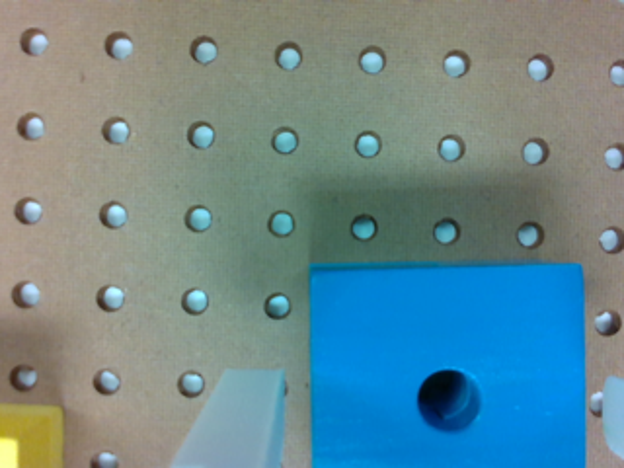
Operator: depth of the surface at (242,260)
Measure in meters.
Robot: Maybe 0.182 meters.
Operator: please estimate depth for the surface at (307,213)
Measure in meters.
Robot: Roughly 0.182 meters.
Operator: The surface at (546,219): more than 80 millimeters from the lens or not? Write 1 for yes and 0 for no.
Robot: 1
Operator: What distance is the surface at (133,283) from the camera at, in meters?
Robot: The surface at (133,283) sits about 0.182 meters away.
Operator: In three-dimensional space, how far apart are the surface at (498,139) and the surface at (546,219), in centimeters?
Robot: roughly 2.8 centimeters
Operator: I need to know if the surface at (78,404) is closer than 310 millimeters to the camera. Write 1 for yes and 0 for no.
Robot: 1
